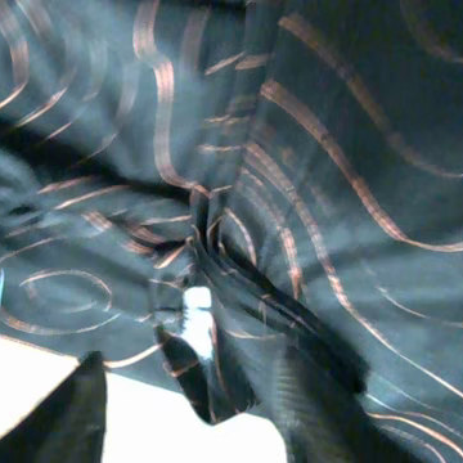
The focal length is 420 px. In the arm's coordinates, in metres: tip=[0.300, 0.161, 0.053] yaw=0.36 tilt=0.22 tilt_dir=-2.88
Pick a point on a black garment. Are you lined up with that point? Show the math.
Black garment: at (124, 139)
Spot straight below the gripper: (226, 268)
Error right in the image ≈ -0.037 m
Error up in the image ≈ 0.042 m
Image right, in the arm's axes = (cos(yaw), sin(yaw)) = (cos(0.36), sin(0.36)) = (0.936, 0.352)
Image up, in the arm's axes = (-sin(yaw), cos(yaw)) = (-0.352, 0.936)
Move = error right · image right + error up · image up = -0.037 · (0.936, 0.352) + 0.042 · (-0.352, 0.936) = (-0.049, 0.026) m
Goal = tip + move = (0.300, 0.161) + (-0.049, 0.026) = (0.251, 0.187) m
Length of the move = √((-0.049)² + 0.026²) = 0.055 m
Lined up (within 0.02 m)? 0.055 ≥ 0.02, so no
